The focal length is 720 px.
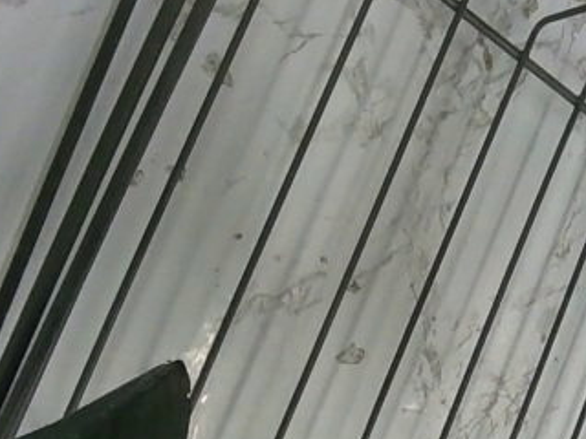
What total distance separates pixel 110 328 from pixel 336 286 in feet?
0.24

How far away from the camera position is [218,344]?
23.1 centimetres

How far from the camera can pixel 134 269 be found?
0.722 ft

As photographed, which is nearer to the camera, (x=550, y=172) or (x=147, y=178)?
(x=147, y=178)

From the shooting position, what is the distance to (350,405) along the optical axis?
0.822ft

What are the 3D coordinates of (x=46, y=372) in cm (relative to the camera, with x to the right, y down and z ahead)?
(-7.0, 4.4, 21.2)

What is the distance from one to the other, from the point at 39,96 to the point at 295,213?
81 millimetres

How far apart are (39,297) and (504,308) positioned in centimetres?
16.7

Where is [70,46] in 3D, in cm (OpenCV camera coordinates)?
(-6.0, -4.7, 21.1)

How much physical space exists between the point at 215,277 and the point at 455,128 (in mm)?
103

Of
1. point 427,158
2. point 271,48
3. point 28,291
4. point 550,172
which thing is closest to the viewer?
point 28,291

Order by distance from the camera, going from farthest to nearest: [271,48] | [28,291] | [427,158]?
[427,158] > [271,48] > [28,291]

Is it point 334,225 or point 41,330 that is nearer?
point 41,330

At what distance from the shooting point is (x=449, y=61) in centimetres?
25.9

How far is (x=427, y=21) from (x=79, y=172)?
0.419 ft

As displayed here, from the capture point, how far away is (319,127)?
24.1cm

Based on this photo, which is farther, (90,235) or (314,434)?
(314,434)

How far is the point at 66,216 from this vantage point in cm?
21.2

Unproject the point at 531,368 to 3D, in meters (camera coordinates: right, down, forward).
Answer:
(0.098, 0.061, 0.283)

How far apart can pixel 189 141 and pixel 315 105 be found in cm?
4.4

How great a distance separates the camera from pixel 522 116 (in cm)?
27.3

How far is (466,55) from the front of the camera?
26.2cm

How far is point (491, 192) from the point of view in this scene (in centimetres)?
26.9
